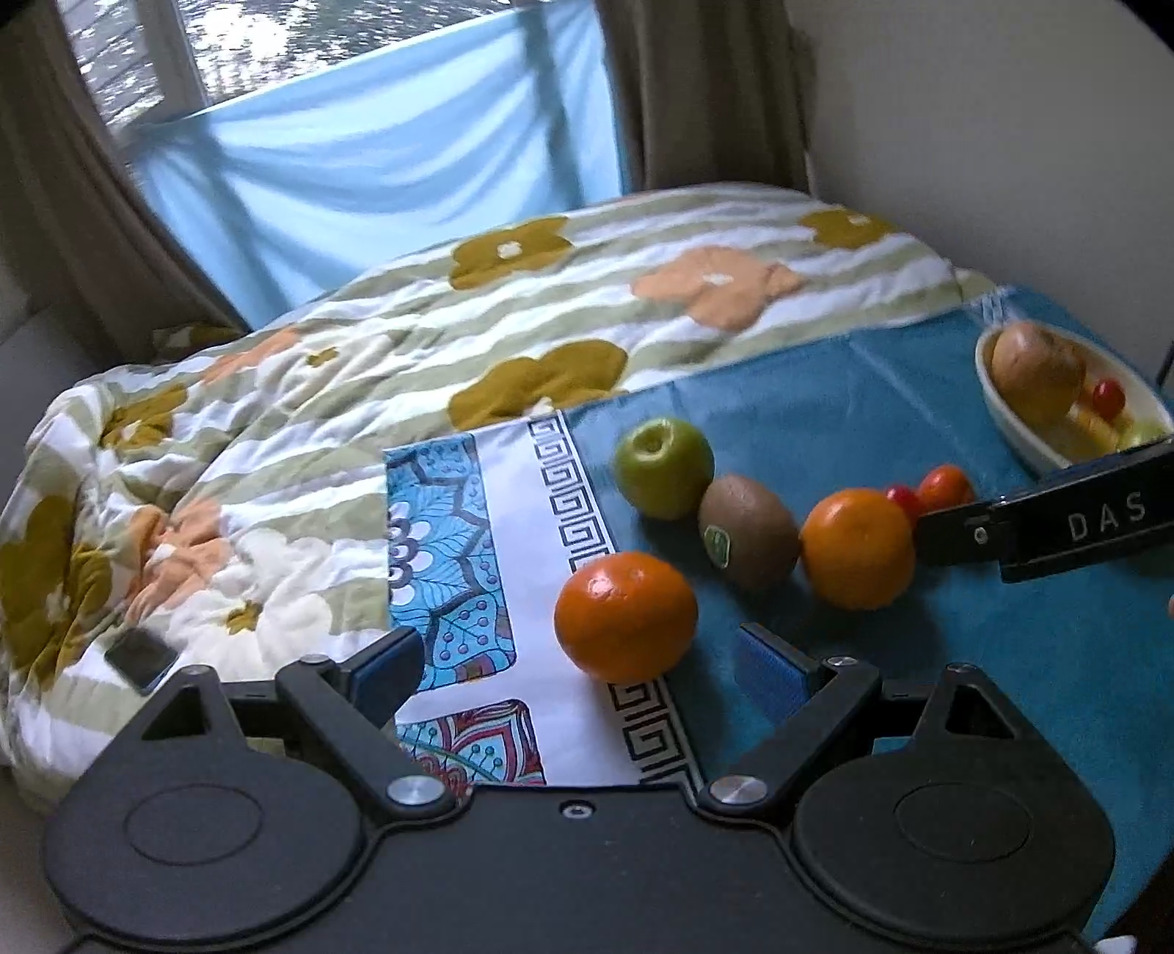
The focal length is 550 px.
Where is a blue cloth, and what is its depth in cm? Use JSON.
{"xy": [295, 187], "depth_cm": 116.5}
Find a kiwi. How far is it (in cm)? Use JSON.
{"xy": [748, 528], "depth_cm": 24.2}
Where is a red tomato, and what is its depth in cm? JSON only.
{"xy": [947, 488], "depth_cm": 24.2}
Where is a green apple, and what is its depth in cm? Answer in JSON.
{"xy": [662, 465], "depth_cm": 27.4}
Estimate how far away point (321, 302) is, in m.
1.09
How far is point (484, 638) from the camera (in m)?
0.27
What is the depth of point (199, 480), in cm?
77.5
